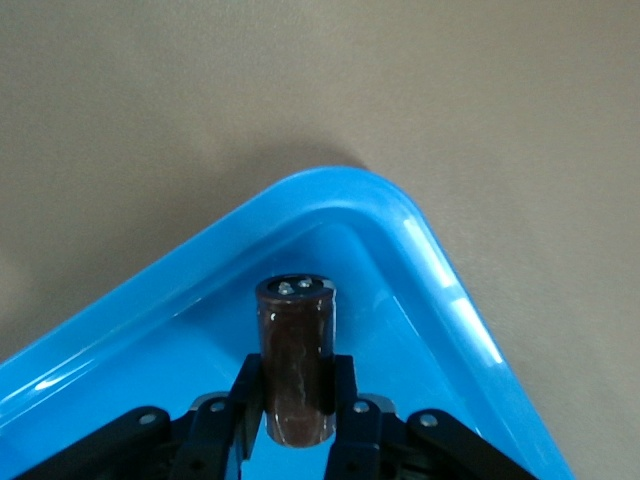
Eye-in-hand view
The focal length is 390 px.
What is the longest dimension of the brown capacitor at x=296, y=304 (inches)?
2.5

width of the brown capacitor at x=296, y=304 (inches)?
1.0

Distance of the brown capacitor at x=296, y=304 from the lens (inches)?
5.2

